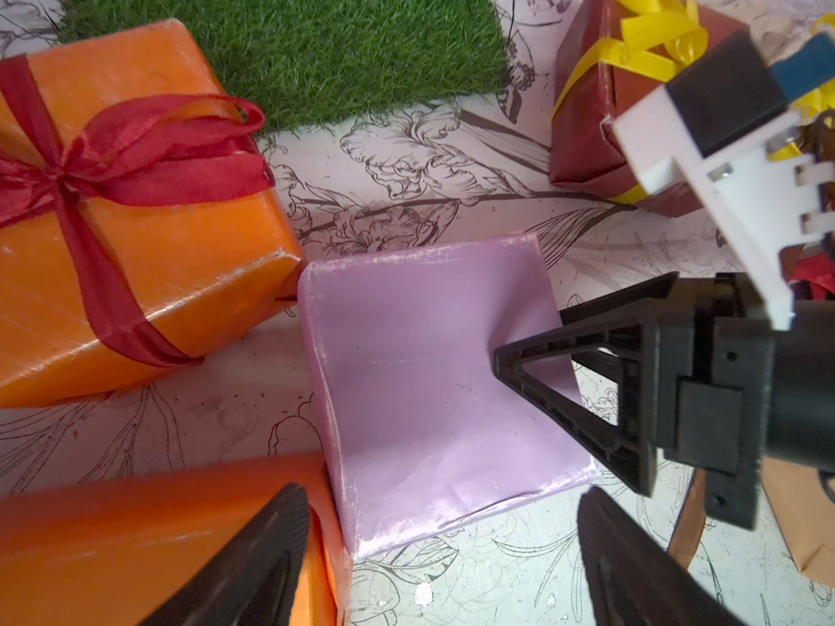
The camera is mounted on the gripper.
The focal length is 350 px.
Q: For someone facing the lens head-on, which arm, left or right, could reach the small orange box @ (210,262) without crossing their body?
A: right
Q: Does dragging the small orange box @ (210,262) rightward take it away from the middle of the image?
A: no
